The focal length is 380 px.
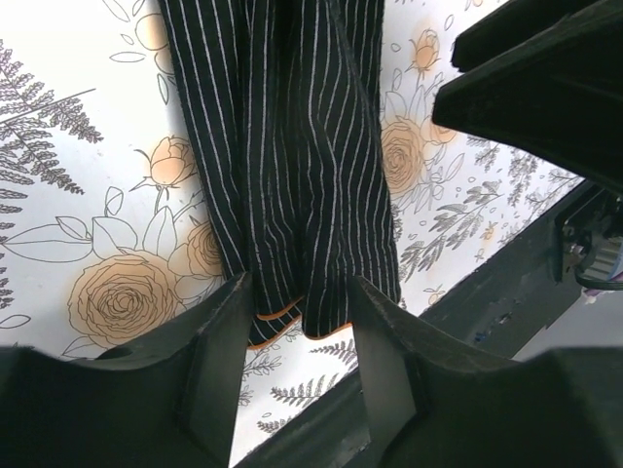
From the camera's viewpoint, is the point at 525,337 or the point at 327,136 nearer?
the point at 327,136

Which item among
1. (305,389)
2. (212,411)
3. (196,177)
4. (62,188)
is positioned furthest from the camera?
(305,389)

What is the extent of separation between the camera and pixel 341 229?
14.8 cm

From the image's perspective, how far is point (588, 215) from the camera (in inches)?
13.30

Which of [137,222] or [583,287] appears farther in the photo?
[583,287]

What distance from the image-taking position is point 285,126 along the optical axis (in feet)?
0.465

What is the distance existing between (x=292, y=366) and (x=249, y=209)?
0.102m

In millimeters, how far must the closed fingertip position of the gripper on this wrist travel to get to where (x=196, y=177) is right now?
58

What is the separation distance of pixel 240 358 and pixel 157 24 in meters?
0.117

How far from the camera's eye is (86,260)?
0.448 ft

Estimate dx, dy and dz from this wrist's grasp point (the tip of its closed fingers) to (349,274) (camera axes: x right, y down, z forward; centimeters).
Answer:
(2.0, -0.3, 0.3)

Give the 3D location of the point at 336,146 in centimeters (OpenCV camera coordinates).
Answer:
(1.2, -3.4, 14.3)

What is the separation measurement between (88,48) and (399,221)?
16.5 cm

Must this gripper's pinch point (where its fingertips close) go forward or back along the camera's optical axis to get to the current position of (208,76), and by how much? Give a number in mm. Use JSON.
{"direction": "back", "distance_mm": 19}

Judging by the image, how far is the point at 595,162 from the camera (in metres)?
0.108

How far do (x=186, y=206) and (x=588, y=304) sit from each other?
1.458 feet

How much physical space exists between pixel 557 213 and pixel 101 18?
34.6 cm

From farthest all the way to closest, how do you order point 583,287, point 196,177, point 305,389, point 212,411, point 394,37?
1. point 583,287
2. point 305,389
3. point 394,37
4. point 196,177
5. point 212,411

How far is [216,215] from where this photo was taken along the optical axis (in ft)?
0.481

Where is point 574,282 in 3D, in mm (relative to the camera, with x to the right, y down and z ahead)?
(267, 44, 372)

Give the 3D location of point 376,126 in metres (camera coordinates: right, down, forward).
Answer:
(0.031, -0.048, 0.164)

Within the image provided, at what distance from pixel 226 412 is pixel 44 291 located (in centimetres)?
8.0

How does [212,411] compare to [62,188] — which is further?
[62,188]

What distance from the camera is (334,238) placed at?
144mm

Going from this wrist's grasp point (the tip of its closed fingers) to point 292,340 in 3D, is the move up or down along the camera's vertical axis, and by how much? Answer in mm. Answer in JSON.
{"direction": "down", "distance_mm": 36}

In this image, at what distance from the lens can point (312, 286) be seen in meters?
0.146

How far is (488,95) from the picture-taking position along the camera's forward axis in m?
0.111
